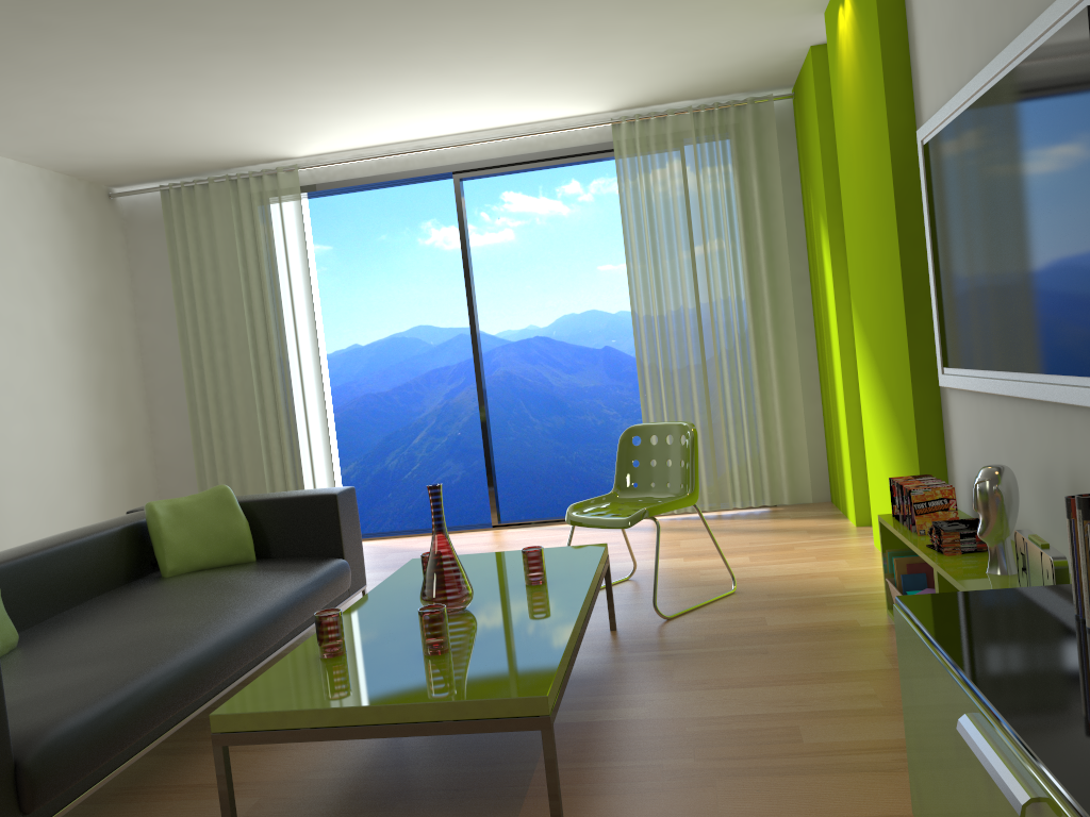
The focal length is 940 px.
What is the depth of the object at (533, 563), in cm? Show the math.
Edges: (532, 546), (536, 586)
Physical size ≈ 13.6 cm
Apparent size = √((536 - 532)² + (586 - 546)²) = 40 px
Depth = focal length · physical size / apparent size = 940 · 13.6 / 40 = 319.6 cm
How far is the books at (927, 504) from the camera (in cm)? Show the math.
Edges: (891, 504), (956, 504)
Physical size ≈ 22.9 cm
Apparent size = 956 - 891 = 65 px
Depth = focal length · physical size / apparent size = 940 · 22.9 / 65 = 331.2 cm
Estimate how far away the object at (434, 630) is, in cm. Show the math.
Edges: (431, 604), (438, 655)
Physical size ≈ 13.8 cm
Apparent size = √((438 - 431)² + (655 - 604)²) = 51 px
Depth = focal length · physical size / apparent size = 940 · 13.8 / 51 = 254.4 cm
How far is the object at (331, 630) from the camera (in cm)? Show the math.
Edges: (326, 609), (333, 658)
Physical size ≈ 13.7 cm
Apparent size = √((333 - 326)² + (658 - 609)²) = 49 px
Depth = focal length · physical size / apparent size = 940 · 13.7 / 49 = 262.8 cm
